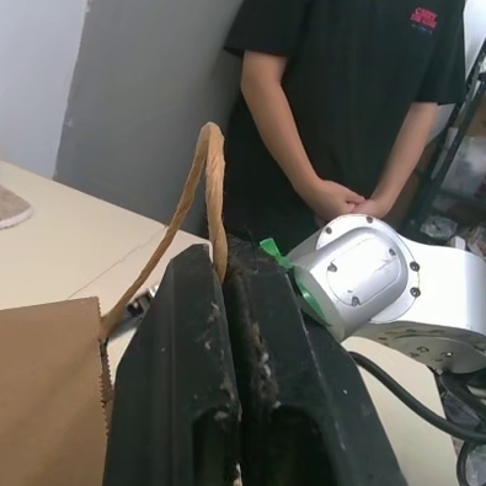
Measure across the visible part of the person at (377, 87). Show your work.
Actual size ≈ 46.2 cm
Edge pixels: (240, 87), (465, 88)
Size in the image = √((465 - 240)² + (88 - 87)²) = 225 px
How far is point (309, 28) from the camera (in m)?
0.900
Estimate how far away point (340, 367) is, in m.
0.064
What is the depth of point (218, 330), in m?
0.065
